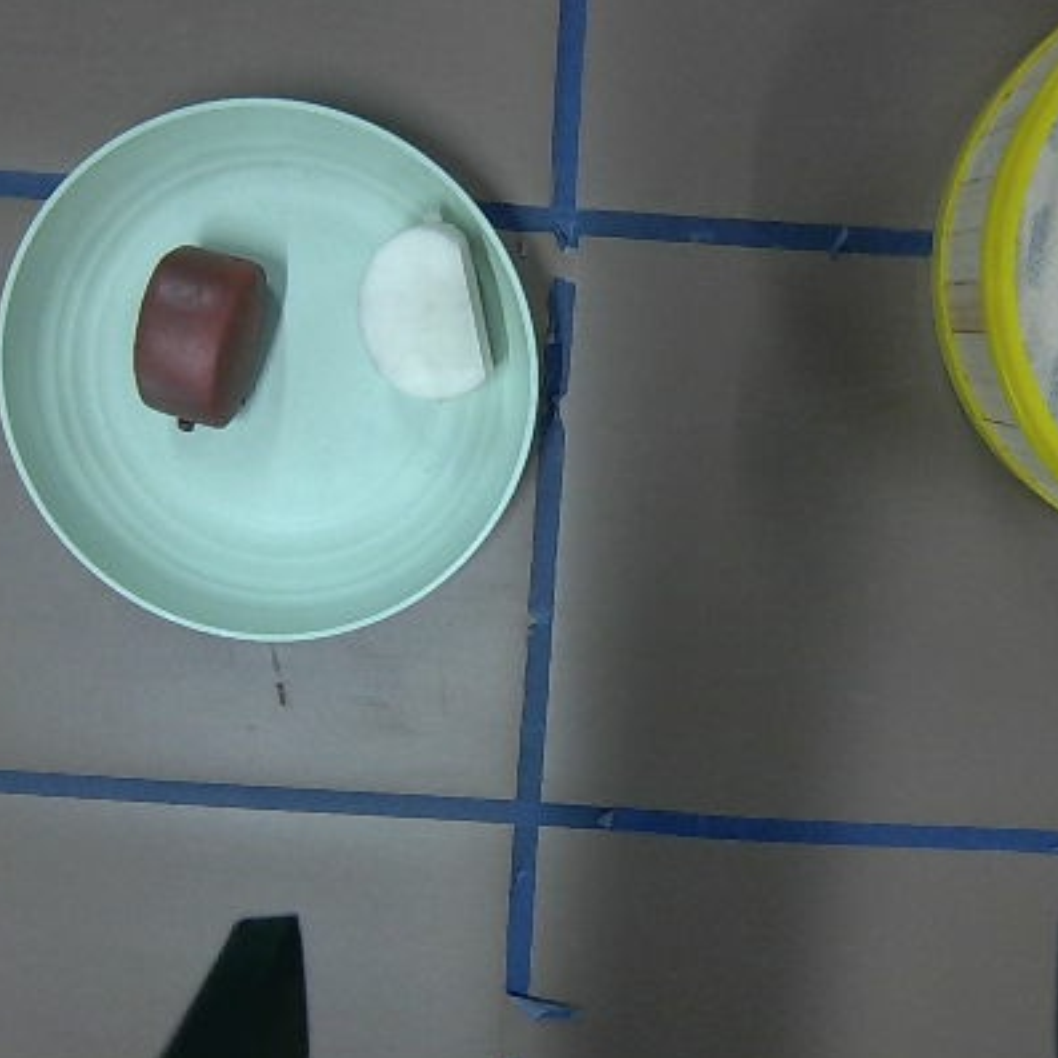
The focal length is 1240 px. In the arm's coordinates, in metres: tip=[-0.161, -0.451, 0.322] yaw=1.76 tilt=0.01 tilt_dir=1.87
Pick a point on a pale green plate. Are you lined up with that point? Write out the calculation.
Pale green plate: pixel (299, 523)
Going straight down, the gripper lands at: (607, 553)
Error right in the image ≈ -0.121 m
Error up in the image ≈ 0.015 m
Image right, in the arm's axes = (cos(yaw), sin(yaw)) = (cos(1.76), sin(1.76)) = (-0.188, 0.982)
Image up, in the arm's axes = (-sin(yaw), cos(yaw)) = (-0.982, -0.188)
Move = error right × image right + error up × image up = -0.121 × (-0.188, 0.982) + 0.015 × (-0.982, -0.188) = (0.008, -0.122) m
Target = tip + move = (-0.161, -0.451) + (0.008, -0.122) = (-0.153, -0.573) m
Distance to move = √(0.008² + (-0.122)²) = 0.122 m
Lined up (within 0.02 m)? 0.122 ≥ 0.02, so no
